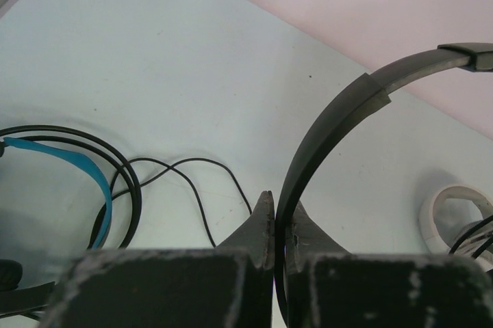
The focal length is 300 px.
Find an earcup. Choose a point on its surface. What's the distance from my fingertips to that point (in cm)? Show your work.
Where the fingertips would meet: pixel (281, 199), depth ≈ 14.9 cm
Earcup: pixel (9, 266), depth ≈ 25.3 cm
Ahead = object depth - fingertip depth = 25.3 - 14.9 = 10.4 cm
Right of the fingertips ≈ -23.7 cm
Down from the fingertips ≈ 7.1 cm
Total distance = √(ahead² + right² + down²) = √(10.4² + (-23.7)² + 7.1²) = 26.8 cm
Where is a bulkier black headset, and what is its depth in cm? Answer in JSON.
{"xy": [357, 102], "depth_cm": 8.6}
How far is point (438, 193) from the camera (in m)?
0.563
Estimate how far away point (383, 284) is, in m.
0.032
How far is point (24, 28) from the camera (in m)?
0.379
